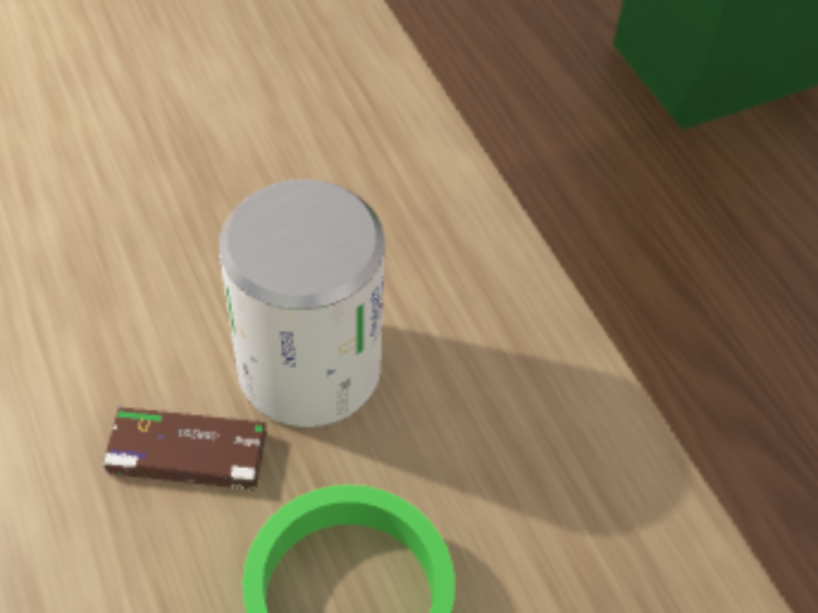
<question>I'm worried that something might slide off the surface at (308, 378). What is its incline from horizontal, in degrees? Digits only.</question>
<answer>90</answer>
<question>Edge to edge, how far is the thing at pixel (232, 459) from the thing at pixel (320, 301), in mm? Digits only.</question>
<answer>7</answer>
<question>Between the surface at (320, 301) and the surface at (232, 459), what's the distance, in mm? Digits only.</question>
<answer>108</answer>
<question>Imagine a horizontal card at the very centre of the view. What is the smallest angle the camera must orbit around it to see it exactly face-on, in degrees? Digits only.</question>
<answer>36</answer>
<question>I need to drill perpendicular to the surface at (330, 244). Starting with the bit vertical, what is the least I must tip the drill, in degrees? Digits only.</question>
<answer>0</answer>
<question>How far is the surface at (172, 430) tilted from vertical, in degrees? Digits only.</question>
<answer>90</answer>
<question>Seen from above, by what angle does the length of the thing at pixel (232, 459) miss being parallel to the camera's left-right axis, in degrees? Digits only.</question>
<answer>5</answer>
